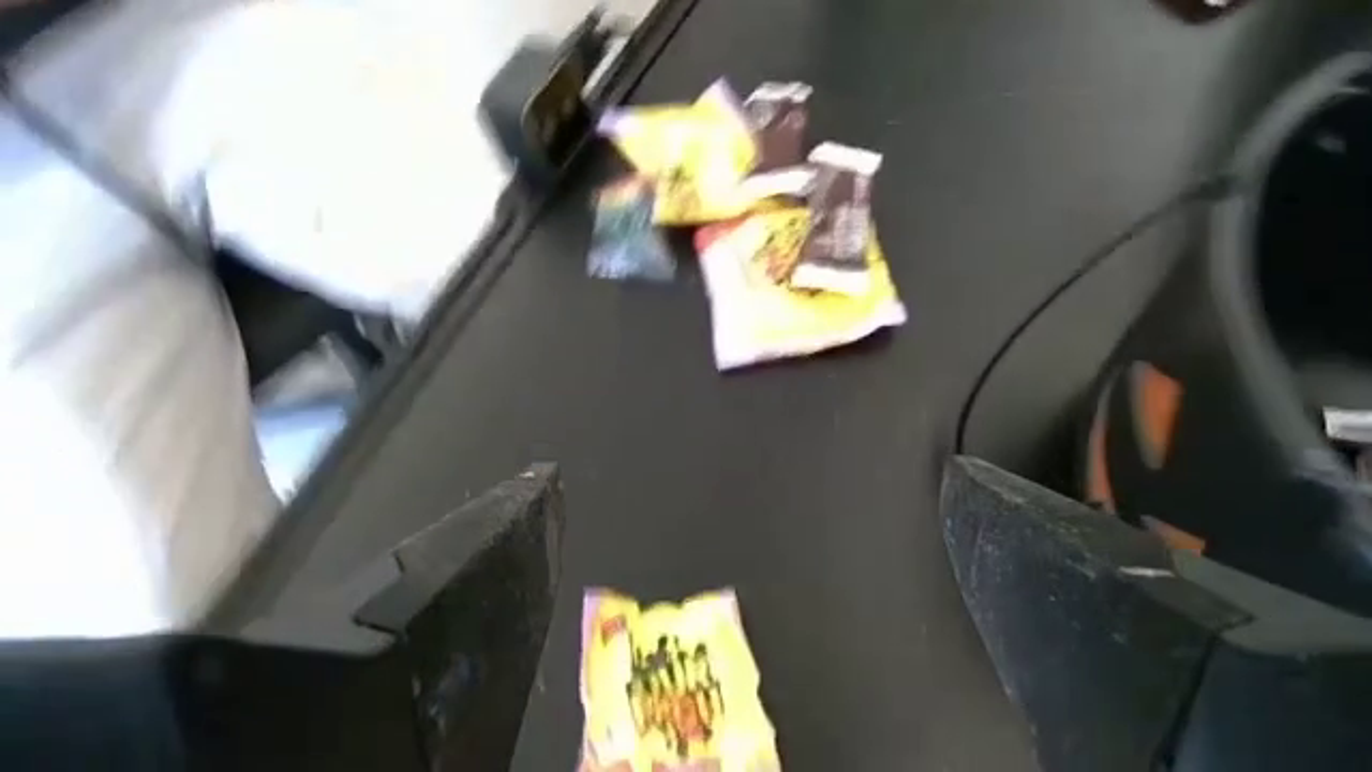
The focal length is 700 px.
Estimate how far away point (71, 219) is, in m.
0.549
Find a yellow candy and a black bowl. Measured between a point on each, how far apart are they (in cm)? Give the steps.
Yellow candy: pixel (667, 676), depth ≈ 23.8 cm
Black bowl: pixel (1287, 322), depth ≈ 25.6 cm
Offset in the image plane ≈ 26.0 cm
Depth offset = 25.6 − 23.8 = 1.8 cm
Distance = √(offset in the image plane² + depth offset²) = √(26.0² + 1.8²) = 26.1 cm
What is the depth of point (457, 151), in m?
0.585
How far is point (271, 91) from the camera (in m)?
0.579
